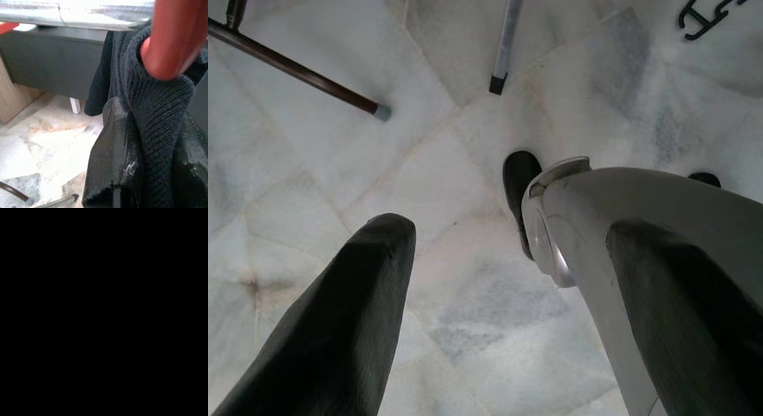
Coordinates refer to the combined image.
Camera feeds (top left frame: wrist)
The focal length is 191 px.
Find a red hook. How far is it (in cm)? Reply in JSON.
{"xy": [177, 38], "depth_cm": 6.5}
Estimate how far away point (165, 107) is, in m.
0.060
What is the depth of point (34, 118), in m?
1.219
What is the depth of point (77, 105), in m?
1.188
